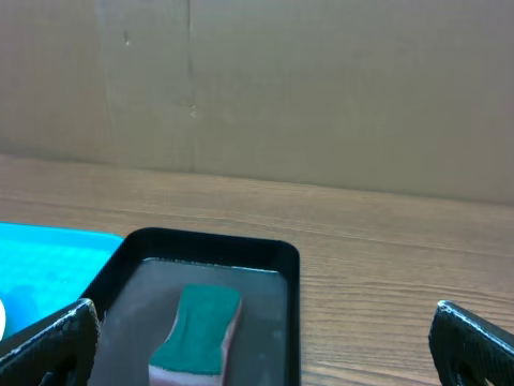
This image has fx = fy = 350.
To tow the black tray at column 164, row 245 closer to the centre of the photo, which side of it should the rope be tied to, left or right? right
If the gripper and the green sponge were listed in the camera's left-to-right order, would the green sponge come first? yes
